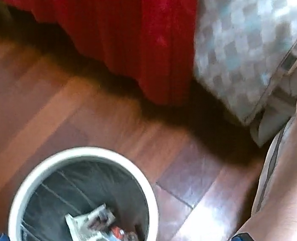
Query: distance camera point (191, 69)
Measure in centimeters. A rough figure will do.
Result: Approximately 58 cm.
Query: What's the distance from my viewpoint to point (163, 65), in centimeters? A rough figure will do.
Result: Approximately 60 cm.
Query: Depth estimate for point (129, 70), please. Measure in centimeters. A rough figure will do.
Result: Looks like 74 cm.
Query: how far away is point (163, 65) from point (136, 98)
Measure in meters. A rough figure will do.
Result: That's roughly 0.24 m.
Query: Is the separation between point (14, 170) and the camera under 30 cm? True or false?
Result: false
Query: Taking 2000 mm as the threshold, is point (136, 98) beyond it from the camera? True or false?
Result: false
